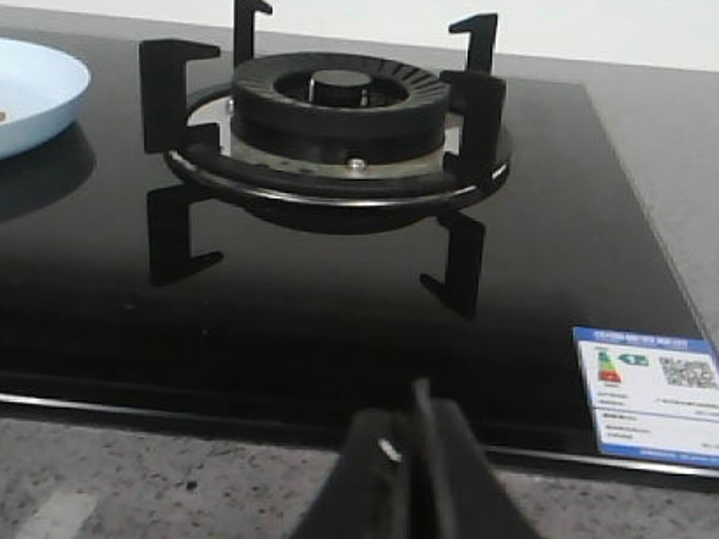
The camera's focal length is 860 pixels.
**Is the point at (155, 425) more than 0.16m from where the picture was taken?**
yes

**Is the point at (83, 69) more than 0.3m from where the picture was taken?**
yes

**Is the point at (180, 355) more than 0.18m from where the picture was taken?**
yes

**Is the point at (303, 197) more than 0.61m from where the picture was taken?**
no

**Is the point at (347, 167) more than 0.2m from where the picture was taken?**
yes

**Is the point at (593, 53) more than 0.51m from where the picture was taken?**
yes

